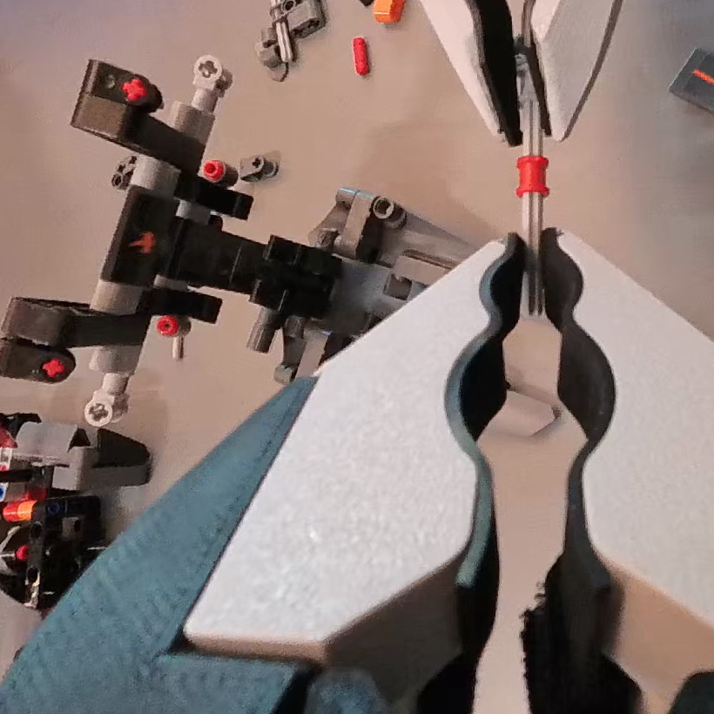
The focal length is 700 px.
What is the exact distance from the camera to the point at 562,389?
106 mm

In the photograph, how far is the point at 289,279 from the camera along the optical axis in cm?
24.6

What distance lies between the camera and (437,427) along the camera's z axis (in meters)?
0.09

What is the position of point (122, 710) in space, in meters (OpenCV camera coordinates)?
(-0.018, 0.029, 0.067)

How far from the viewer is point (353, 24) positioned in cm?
29.0

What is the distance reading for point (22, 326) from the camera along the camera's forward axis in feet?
0.59

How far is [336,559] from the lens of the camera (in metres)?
0.07

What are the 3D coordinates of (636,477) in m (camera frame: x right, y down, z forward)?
(0.032, 0.014, 0.075)

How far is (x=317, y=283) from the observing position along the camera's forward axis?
26.0 centimetres

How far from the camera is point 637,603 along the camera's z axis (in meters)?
0.06

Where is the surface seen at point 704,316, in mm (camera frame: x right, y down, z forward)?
(107, -12, 195)

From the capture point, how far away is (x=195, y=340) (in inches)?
12.59
